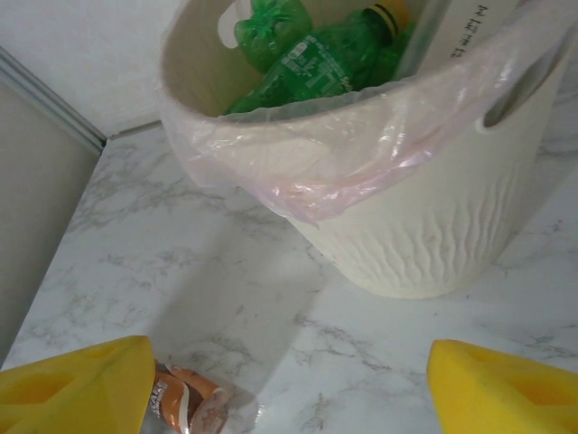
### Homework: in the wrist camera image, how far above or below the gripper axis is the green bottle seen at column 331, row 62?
2.7 inches up

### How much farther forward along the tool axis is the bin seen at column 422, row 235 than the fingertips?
6.0 inches

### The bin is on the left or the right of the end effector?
Right

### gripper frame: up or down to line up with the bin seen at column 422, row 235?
Down

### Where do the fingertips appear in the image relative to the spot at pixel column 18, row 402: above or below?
Above

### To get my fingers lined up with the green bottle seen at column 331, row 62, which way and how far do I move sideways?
1.0 inches to the right

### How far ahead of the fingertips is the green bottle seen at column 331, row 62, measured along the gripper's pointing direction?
7.6 inches

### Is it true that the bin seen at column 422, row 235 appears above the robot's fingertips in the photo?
Yes

